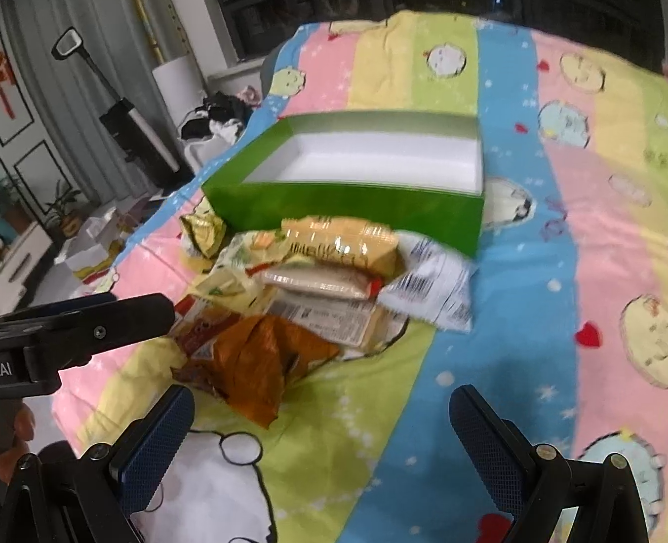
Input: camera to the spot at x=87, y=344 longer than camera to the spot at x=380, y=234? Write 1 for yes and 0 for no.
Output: 0
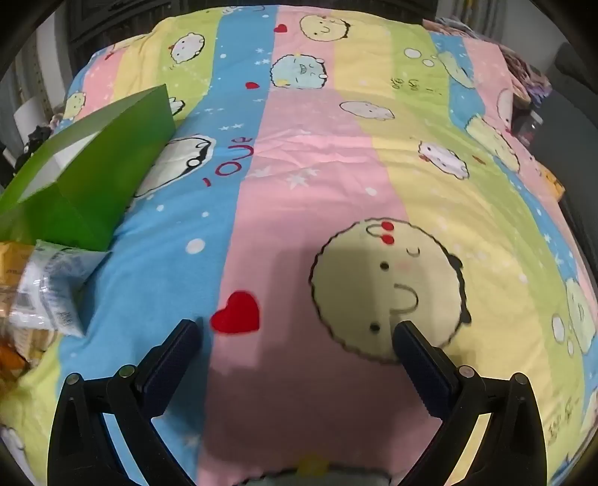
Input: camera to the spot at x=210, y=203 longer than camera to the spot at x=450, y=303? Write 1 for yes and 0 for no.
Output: 1
